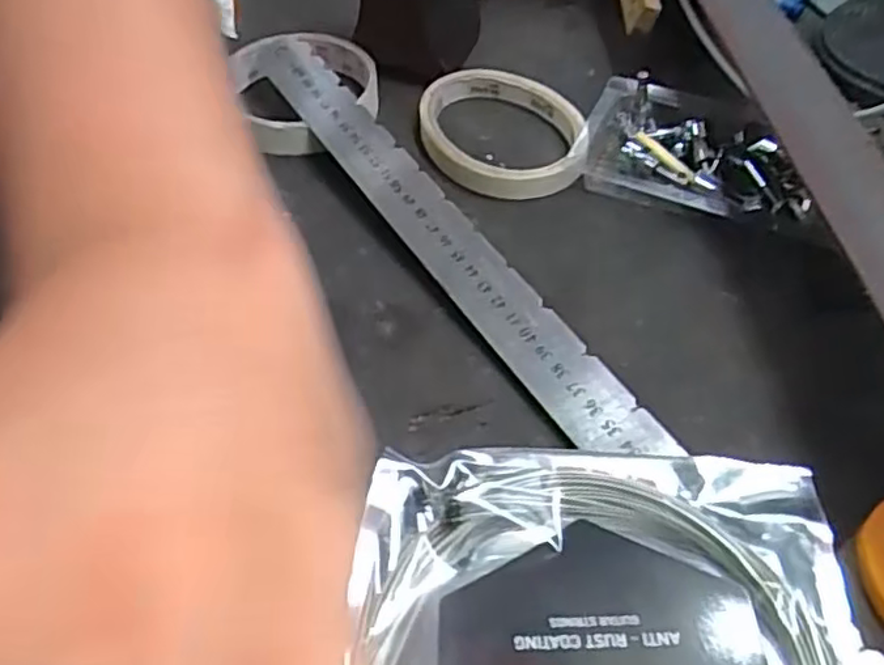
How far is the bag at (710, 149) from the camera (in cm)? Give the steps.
Edge pixels: (583, 176), (835, 237)
Actual span ~ 12.5 cm
Span in the image = sqrt((835 - 583)**2 + (237 - 176)**2) = 259 px
Focal length ~ 760 px
Distance from the camera = focal length * actual span / span in the image = 760 * 12.5 / 259 = 36.7 cm
